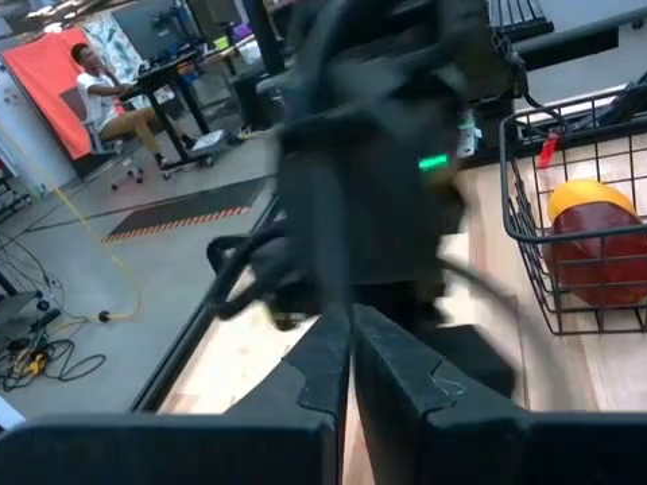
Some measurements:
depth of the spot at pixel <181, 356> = 50.1 centimetres
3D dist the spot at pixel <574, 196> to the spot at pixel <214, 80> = 528.1 centimetres
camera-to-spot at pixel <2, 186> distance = 530.0 centimetres
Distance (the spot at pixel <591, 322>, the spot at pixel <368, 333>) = 35.1 centimetres
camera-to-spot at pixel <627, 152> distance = 51.2 centimetres
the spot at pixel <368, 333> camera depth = 8.7 centimetres
